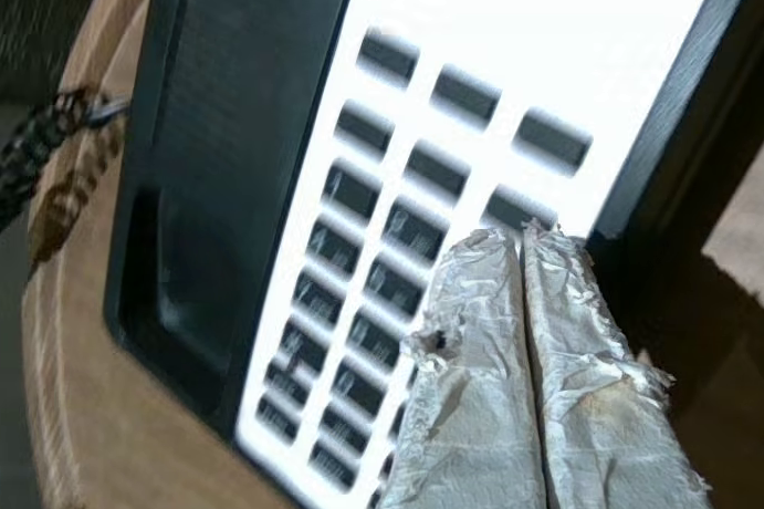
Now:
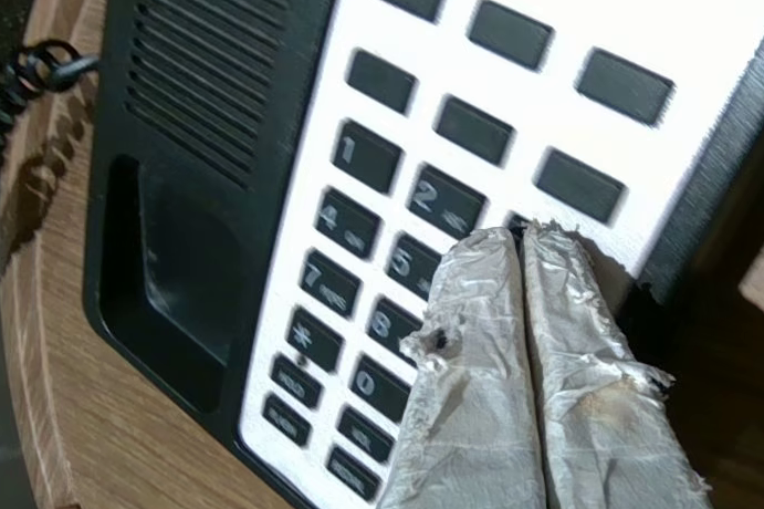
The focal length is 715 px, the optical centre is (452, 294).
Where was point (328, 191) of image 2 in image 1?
[319, 220]
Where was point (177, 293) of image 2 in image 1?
[186, 309]
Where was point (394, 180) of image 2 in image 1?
[374, 210]
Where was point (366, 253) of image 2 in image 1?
[348, 274]
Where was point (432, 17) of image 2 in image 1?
[408, 76]
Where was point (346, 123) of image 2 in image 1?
[337, 161]
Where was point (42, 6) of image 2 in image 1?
[78, 53]
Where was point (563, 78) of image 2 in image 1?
[508, 127]
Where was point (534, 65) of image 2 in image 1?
[487, 117]
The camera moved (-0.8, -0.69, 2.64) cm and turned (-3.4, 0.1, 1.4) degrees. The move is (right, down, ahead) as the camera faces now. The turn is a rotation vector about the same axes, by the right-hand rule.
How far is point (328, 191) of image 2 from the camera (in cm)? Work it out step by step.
In image 1: (319, 220)
Lens distortion: small
Without the rotation = (319, 220) rotated by (3.4, -0.1, -1.4) degrees = (314, 180)
Disparity in x = 314 - 328 = -14 px
Pixels from centre = 314 - 452 = -138 px
Depth = (focal length * move right - pixels from centre * move ahead) / disparity = (715 * (-0.8) - (-138) * 2.64) / (-14) = (-572 - (-364.32)) / (-14) = -207.68 / (-14) = 14.8 cm
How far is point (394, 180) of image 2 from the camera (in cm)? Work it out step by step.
In image 1: (374, 210)
Lens distortion: small
Without the rotation = (374, 210) rotated by (3.4, -0.1, -1.4) degrees = (369, 169)
Disparity in x = 369 - 394 = -25 px
Pixels from centre = 369 - 452 = -83 px
Depth = (focal length * move right - pixels from centre * move ahead) / disparity = (715 * (-0.8) - (-83) * 2.64) / (-25) = (-572 - (-219.12)) / (-25) = -352.88 / (-25) = 14.1 cm
